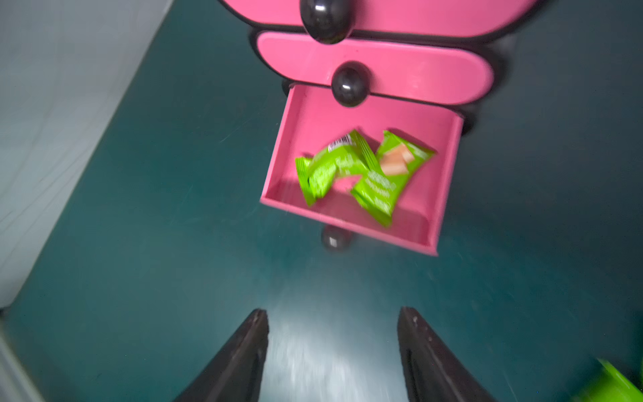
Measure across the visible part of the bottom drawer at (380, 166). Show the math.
Real size ≈ 17.2 cm
Endpoints: (276, 139), (450, 184)
Apparent size = √((450 - 276)² + (184 - 139)²) = 180 px
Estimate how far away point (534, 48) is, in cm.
24.8
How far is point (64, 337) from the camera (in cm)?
33.7
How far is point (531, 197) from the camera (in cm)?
21.7
